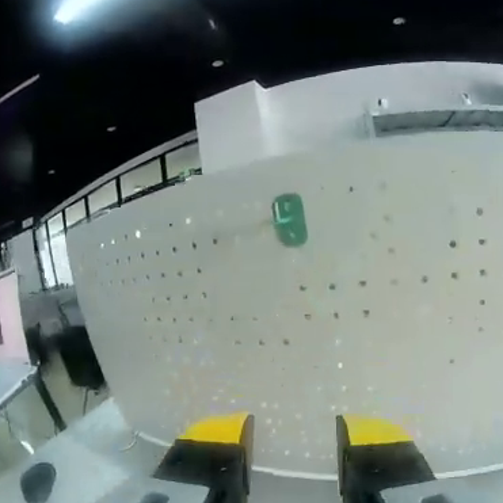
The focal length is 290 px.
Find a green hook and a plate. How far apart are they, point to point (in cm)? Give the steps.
Green hook: pixel (289, 218), depth: about 23.3 cm
Plate: pixel (449, 313), depth: about 21.3 cm
Gap in the image plane: about 15.5 cm
Depth gap = 23.3 - 21.3 = 2.0 cm
Straight-line distance = sqrt(gap in the image plane^2 + depth gap^2) = sqrt(15.5^2 + 2.0^2) = 15.6 cm
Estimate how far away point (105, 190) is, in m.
4.081
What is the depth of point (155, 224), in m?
0.275
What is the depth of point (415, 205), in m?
0.202
